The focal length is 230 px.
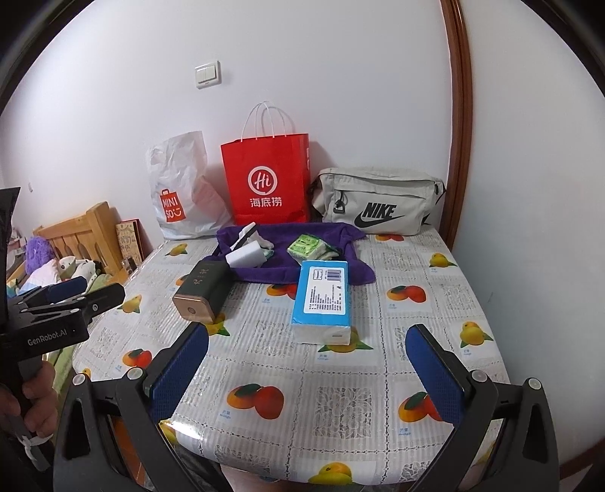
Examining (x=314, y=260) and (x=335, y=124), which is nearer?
(x=314, y=260)

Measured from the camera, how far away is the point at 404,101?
0.558 m

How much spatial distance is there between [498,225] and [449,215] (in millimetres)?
253

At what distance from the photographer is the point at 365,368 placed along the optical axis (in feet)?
1.057

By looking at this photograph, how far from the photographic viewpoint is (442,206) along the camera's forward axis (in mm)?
731

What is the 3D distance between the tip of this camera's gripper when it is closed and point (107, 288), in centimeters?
16.2

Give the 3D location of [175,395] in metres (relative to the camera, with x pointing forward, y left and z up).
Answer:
(0.071, 0.053, -0.055)

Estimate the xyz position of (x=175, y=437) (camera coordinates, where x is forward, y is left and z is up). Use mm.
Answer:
(219, 190, -259)

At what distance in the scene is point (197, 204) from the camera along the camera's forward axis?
60.1 centimetres

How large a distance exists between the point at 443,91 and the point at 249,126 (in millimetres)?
646

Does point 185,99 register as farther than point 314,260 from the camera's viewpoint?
Yes

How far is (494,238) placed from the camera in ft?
1.621

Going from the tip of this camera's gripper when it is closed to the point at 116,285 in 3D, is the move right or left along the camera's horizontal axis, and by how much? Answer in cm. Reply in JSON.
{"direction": "left", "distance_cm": 16.0}

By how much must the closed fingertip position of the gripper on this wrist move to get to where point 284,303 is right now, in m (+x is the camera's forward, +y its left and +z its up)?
(0.324, 0.047, -0.054)

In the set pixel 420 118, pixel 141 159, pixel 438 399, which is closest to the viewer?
pixel 438 399

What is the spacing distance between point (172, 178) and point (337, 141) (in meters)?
0.506

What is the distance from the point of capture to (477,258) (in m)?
0.588

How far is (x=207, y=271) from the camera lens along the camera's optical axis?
0.442m

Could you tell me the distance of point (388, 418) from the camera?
0.820 ft

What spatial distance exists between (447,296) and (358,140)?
51.8 cm

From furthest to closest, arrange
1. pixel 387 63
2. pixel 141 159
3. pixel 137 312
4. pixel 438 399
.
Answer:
pixel 141 159 > pixel 387 63 > pixel 137 312 > pixel 438 399

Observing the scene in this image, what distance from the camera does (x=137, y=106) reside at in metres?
0.578

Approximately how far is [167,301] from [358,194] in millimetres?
551

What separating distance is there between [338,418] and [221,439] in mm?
164

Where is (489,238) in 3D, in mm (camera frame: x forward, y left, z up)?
(522, -524, 55)

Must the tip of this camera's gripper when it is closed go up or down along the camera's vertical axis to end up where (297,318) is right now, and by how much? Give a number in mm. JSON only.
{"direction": "down", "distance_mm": 55}

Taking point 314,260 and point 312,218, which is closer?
point 314,260
